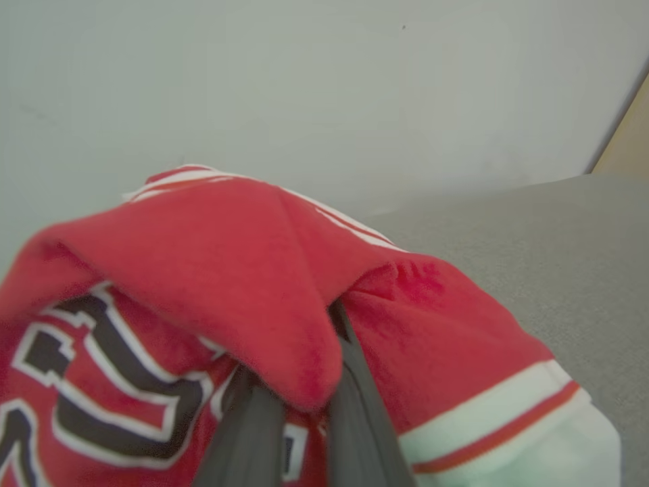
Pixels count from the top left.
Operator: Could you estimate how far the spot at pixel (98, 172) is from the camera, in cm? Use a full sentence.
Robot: The spot at pixel (98, 172) appears at a camera distance of 44.6 centimeters.
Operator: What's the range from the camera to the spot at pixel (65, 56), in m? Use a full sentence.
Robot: The z-distance from the camera to the spot at pixel (65, 56) is 0.369 meters.
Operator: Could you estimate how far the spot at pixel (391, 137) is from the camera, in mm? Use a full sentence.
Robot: From where the picture was taken, the spot at pixel (391, 137) is about 606 millimeters away.
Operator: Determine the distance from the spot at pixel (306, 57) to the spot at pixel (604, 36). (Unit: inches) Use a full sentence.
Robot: As the crow flies, the spot at pixel (306, 57) to the spot at pixel (604, 36) is 23.8 inches.
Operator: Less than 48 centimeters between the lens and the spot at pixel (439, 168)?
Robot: No.
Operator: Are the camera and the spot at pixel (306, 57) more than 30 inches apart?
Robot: No.
